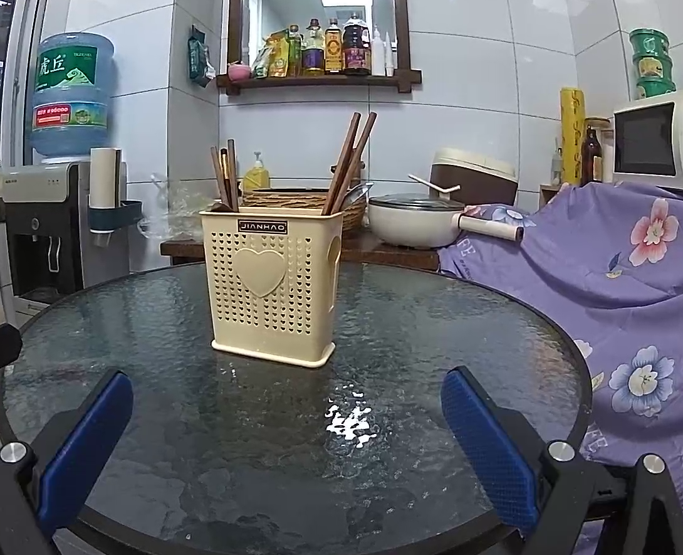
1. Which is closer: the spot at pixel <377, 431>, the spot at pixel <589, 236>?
spot at pixel <377, 431>
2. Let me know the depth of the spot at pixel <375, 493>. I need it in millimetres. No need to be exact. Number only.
227
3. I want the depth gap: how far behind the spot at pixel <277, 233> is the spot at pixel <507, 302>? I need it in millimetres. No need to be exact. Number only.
262
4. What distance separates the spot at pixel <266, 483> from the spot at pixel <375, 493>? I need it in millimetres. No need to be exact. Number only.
72
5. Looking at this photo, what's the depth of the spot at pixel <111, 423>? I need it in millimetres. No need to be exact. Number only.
90
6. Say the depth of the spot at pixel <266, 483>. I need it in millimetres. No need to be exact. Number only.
230
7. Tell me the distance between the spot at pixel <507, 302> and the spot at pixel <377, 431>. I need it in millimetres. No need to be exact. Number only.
425
